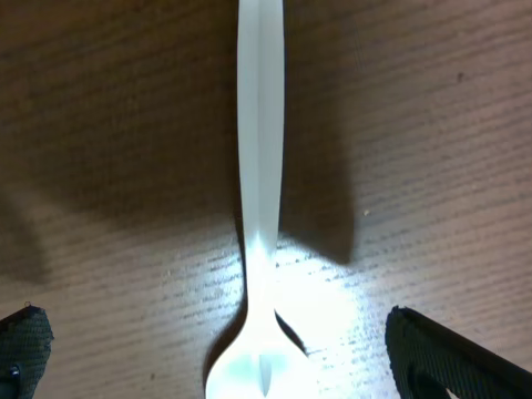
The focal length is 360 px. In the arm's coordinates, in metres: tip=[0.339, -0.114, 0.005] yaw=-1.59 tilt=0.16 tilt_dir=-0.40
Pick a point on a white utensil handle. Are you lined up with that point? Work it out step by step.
White utensil handle: at (259, 50)
Going straight down, the gripper lands at: (207, 290)
Gap right in the image ~ 0.012 m
Gap up in the image ~ 0.069 m
Image right, in the arm's axes = (cos(yaw), sin(yaw)) = (cos(-1.59), sin(-1.59)) = (-0.019, -1.000)
Image up, in the arm's axes = (-sin(yaw), cos(yaw)) = (1.000, -0.019)
Move = gap right * image right + gap up * image up = 0.012 * (-0.019, -1.000) + 0.069 * (1.000, -0.019) = (0.069, -0.013) m
Goal = tip + move = (0.339, -0.114) + (0.069, -0.013) = (0.408, -0.127) m
Length of the move = sqrt(0.069**2 + (-0.013)**2) = 0.070 m
Lined up (within 0.02 m)? 0.070 >= 0.02, so no
